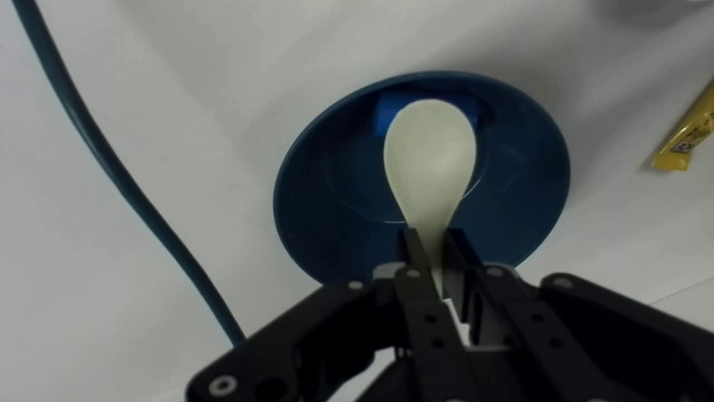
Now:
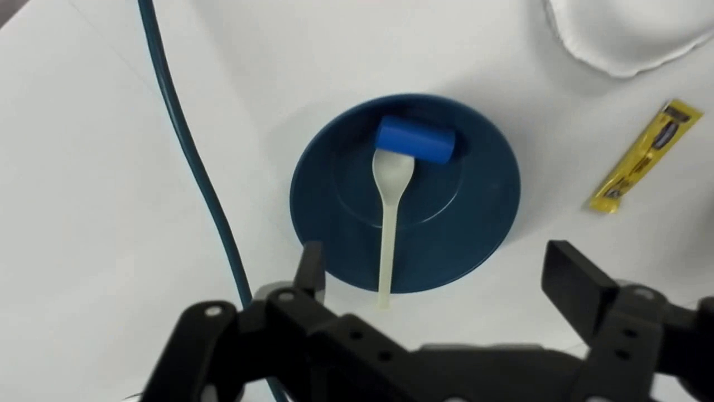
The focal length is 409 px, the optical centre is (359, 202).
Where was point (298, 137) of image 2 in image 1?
[277, 134]
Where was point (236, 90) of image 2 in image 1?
[189, 89]
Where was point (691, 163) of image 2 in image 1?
out of view
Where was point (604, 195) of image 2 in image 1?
[671, 150]
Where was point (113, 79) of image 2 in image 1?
[37, 96]
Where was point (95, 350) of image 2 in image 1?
[114, 371]
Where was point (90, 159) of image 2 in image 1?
[43, 192]
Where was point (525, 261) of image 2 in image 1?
[571, 234]
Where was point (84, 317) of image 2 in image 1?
[93, 344]
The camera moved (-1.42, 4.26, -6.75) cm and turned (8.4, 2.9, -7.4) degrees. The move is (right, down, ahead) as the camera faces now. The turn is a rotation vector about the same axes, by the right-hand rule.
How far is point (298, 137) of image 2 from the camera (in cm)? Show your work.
Same point in image 1: (277, 134)
Lens distortion: small
With the camera's turn undone = (277, 134) rotated by (-8.4, -2.9, 7.4) degrees = (262, 183)
Disparity in y = 183 - 137 = 46 px
Pixels from centre = 183 - 202 = -19 px
Depth = (focal length * move down - pixels from centre * move ahead) / disparity = (409 * 4.26 - (-19) * (-6.75)) / 46 = (1742.34 - 128.25) / 46 = 1614.09 / 46 = 35.1 cm
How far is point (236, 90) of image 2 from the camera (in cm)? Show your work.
Same point in image 1: (189, 89)
Lens distortion: small
With the camera's turn undone = (189, 89) rotated by (-8.4, -2.9, 7.4) degrees = (182, 128)
Disparity in x = 182 - 236 = -54 px
Pixels from centre = 182 - 359 = -177 px
Depth = (focal length * move right - pixels from centre * move ahead) / disparity = (409 * (-1.42) - (-177) * (-6.75)) / (-54) = (-580.78 - 1194.75) / (-54) = -1775.53 / (-54) = 32.9 cm
